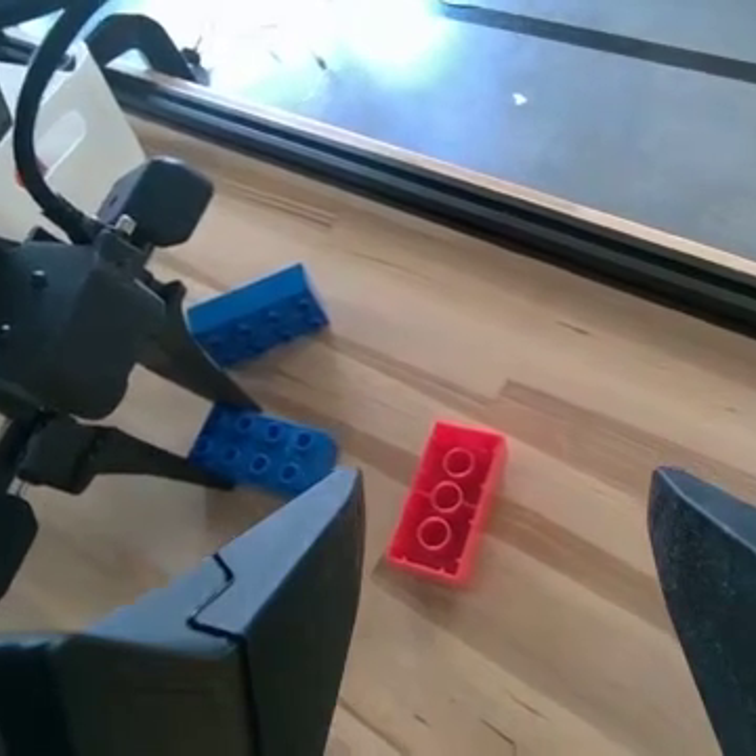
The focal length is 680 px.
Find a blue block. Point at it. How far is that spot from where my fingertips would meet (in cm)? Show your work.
Where the fingertips would meet: at (517, 495), depth ≈ 10.9 cm
Blue block: at (265, 313), depth ≈ 34.5 cm
Forward = object depth - fingertip depth = 34.5 - 10.9 = 23.6 cm
Right of the fingertips ≈ -10.5 cm
Down from the fingertips ≈ -5.2 cm
Distance = √(forward² + right² + down²) = √(23.6² + (-10.5)² + (-5.2)²) = 26.3 cm
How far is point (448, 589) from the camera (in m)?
0.286
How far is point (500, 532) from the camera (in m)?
0.295
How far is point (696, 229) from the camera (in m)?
1.473
